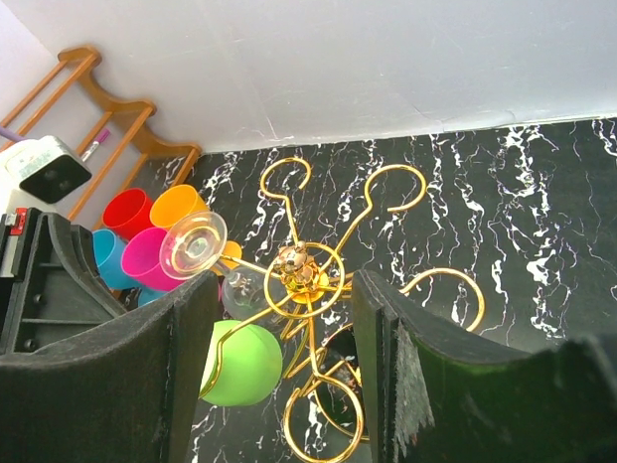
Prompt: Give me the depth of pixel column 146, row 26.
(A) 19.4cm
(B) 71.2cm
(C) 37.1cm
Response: (B) 71.2cm

